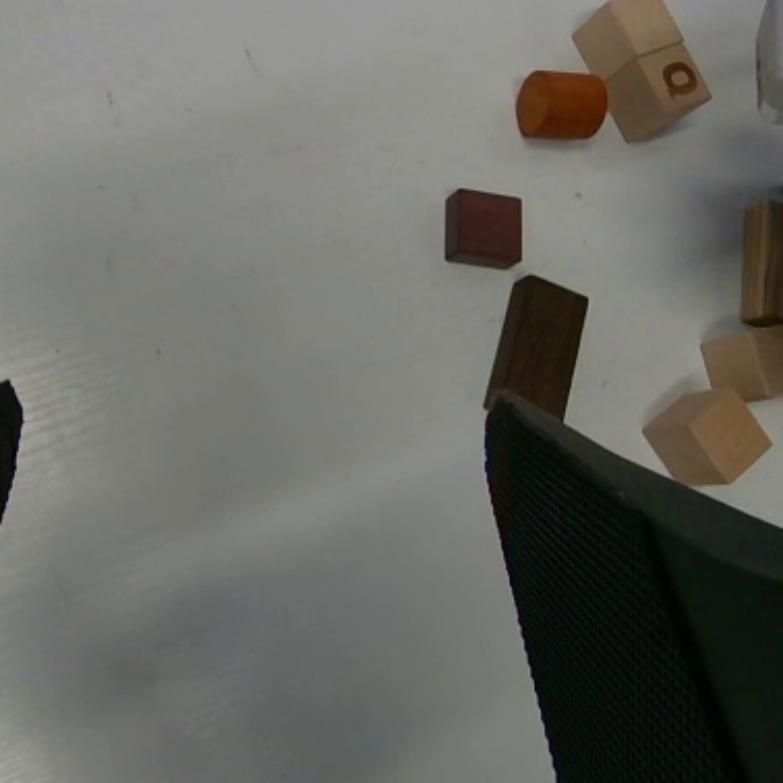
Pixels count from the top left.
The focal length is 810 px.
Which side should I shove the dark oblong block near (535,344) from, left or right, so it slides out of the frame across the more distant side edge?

right

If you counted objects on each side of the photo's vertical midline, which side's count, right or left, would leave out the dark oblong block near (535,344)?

left

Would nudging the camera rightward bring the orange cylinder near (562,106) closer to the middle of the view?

yes

